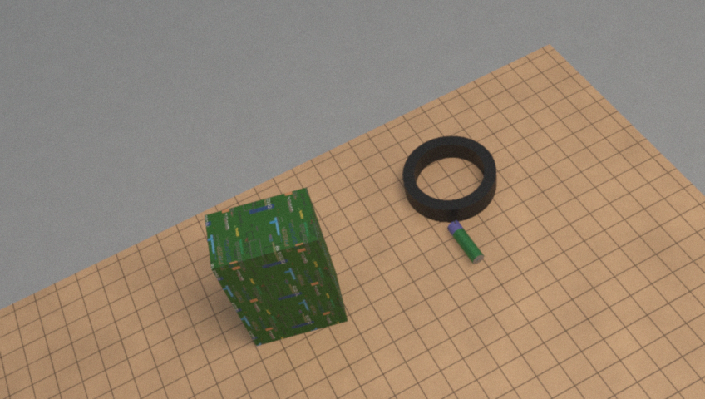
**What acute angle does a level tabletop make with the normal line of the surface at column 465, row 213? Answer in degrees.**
Approximately 0 degrees.

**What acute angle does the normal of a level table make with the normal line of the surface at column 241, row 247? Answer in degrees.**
Approximately 0 degrees.

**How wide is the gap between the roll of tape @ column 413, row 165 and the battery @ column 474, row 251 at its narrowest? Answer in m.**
Approximately 0.006m.

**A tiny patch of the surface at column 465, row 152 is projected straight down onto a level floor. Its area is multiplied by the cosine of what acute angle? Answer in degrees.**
Approximately 89 degrees.

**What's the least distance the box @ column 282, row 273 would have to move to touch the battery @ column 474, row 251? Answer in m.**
Approximately 0.126m.

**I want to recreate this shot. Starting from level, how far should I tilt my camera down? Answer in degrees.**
Approximately 53 degrees.

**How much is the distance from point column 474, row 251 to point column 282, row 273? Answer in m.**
Approximately 0.213m.

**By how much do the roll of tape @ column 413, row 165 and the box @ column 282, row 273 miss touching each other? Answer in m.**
Approximately 0.112m.

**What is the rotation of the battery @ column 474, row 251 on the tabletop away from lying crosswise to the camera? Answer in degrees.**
Approximately 63 degrees.

